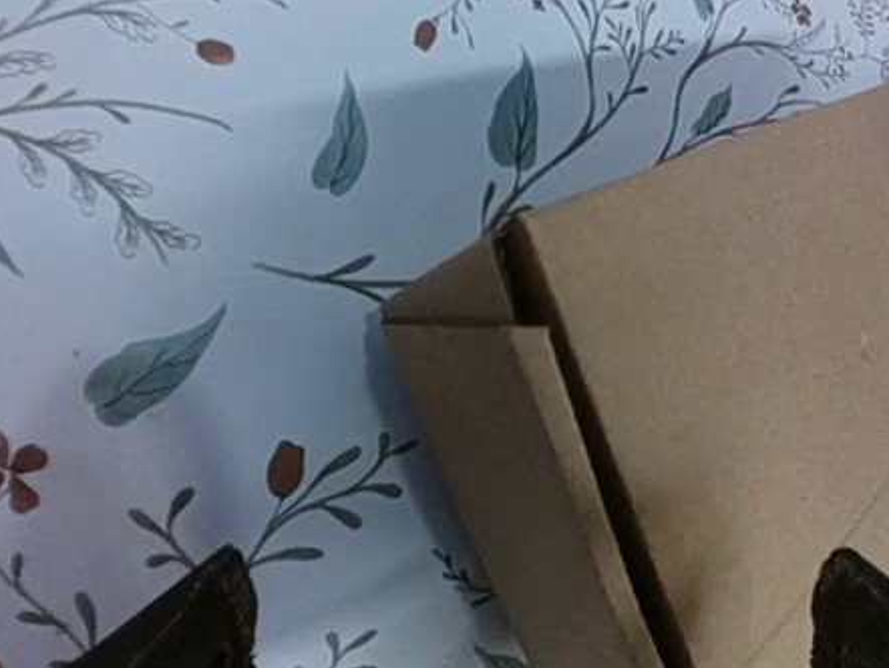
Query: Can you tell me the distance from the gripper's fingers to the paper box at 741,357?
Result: Estimated at 5.5 centimetres.
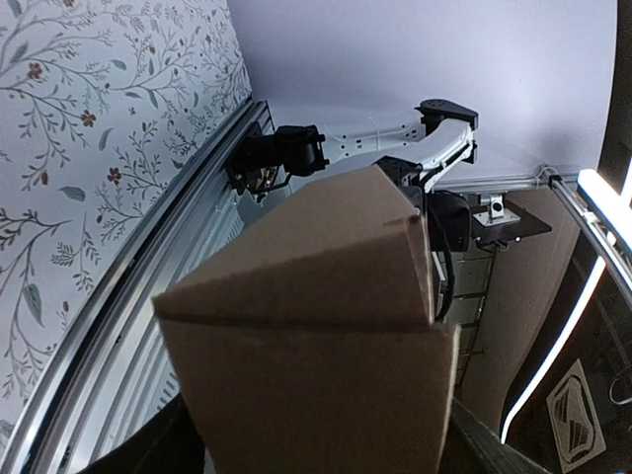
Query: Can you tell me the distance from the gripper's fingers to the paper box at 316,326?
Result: Estimated at 5.3 centimetres.
